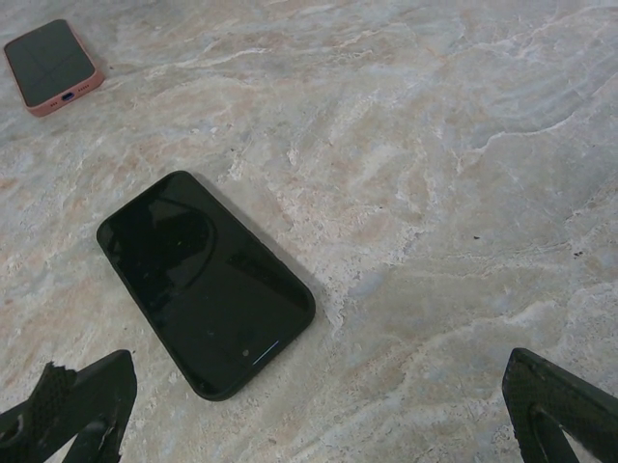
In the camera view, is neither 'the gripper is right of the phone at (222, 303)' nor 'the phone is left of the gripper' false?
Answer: yes
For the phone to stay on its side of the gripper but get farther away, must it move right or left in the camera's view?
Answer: left
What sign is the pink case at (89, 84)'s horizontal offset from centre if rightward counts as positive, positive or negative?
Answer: negative
